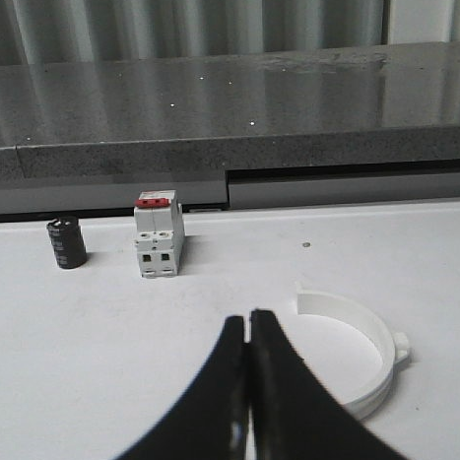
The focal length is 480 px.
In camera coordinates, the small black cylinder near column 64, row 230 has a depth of 18.7 in.
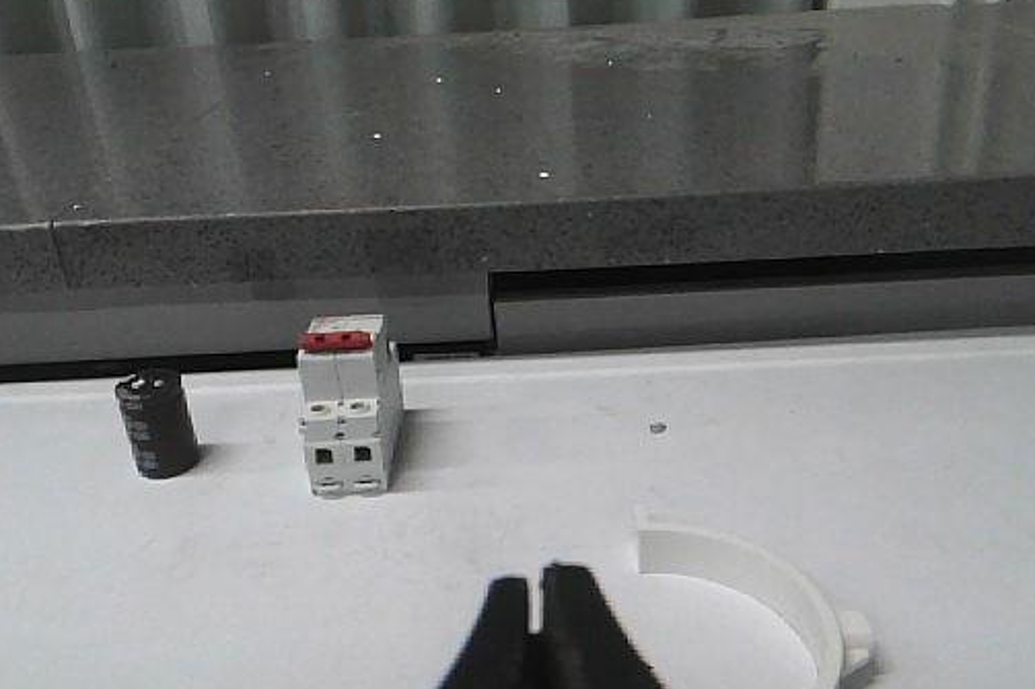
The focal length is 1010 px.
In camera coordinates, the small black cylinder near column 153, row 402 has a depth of 18.7 in.
